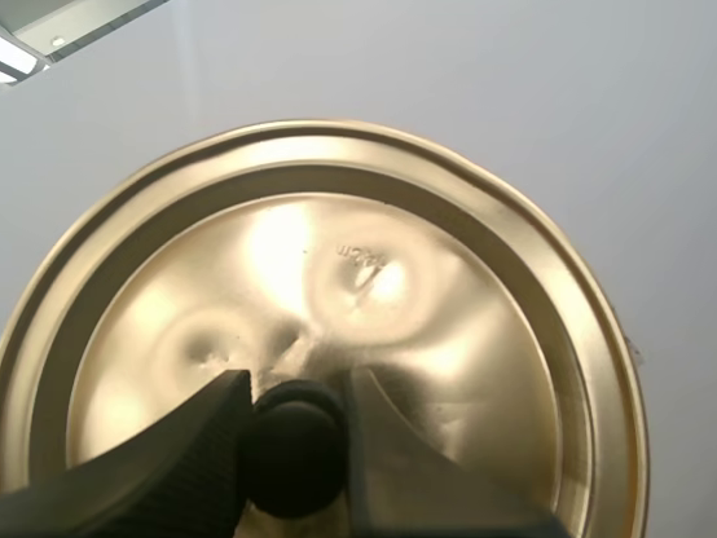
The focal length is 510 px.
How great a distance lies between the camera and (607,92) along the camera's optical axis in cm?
35.4

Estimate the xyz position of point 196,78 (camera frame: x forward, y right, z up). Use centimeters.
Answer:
(36.0, -11.8, 13.8)

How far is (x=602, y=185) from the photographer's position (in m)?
0.358

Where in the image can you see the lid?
(319, 292)

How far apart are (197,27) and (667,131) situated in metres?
0.350

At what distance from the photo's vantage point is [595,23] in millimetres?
362

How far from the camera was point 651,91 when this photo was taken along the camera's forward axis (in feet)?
1.168

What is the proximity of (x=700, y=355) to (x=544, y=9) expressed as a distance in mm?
292

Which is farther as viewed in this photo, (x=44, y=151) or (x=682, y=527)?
(x=682, y=527)

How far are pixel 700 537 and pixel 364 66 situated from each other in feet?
1.559

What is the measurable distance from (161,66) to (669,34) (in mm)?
369

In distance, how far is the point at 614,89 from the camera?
13.95 inches

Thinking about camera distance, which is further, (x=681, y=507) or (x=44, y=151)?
(x=681, y=507)

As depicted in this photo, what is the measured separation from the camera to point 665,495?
1.364ft

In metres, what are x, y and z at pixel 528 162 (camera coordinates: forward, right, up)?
(0.351, 0.118, 0.074)

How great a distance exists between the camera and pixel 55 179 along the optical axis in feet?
1.123

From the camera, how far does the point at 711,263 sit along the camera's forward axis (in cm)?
38.3
